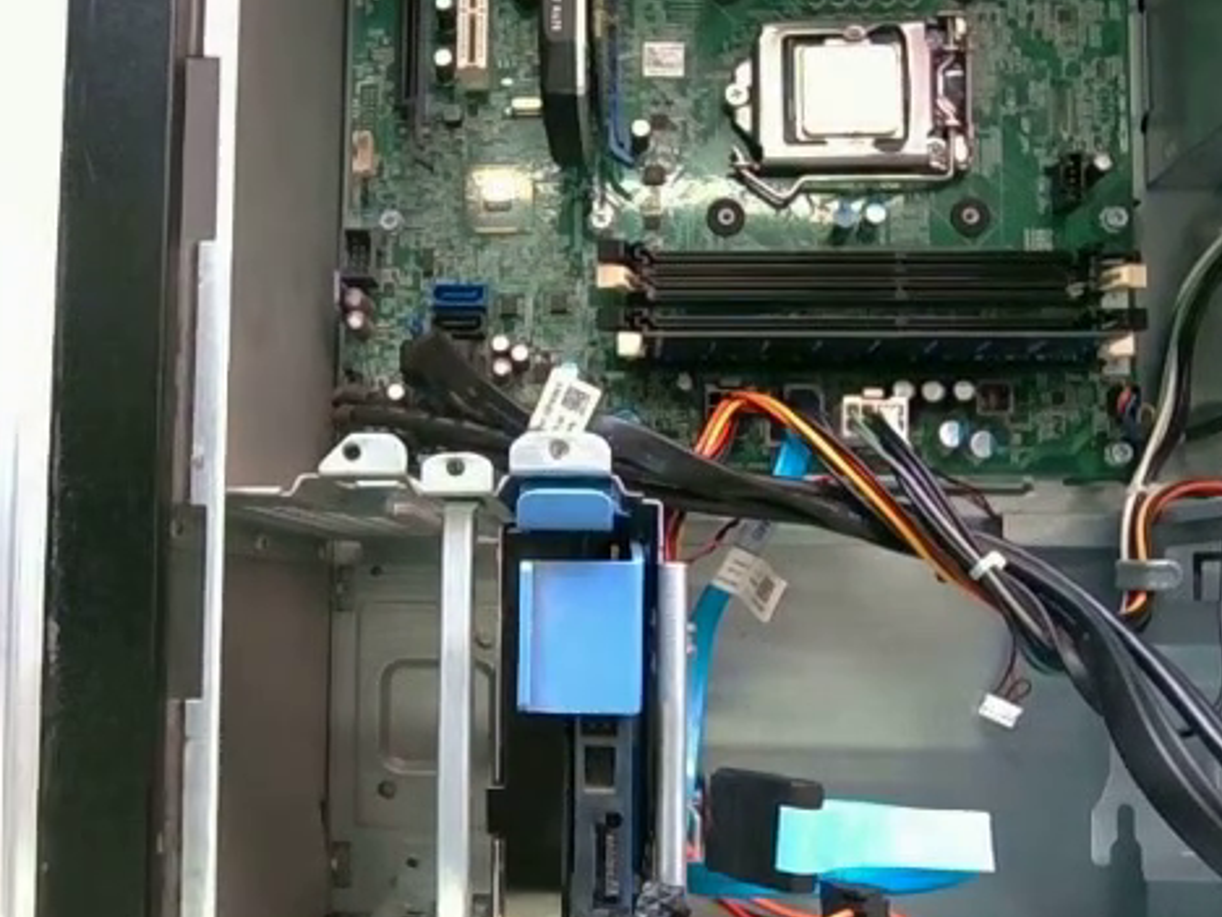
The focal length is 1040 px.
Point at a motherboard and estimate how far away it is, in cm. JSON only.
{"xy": [693, 158], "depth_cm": 32.1}
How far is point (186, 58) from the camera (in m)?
0.171
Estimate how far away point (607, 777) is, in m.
0.180
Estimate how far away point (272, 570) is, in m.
0.271
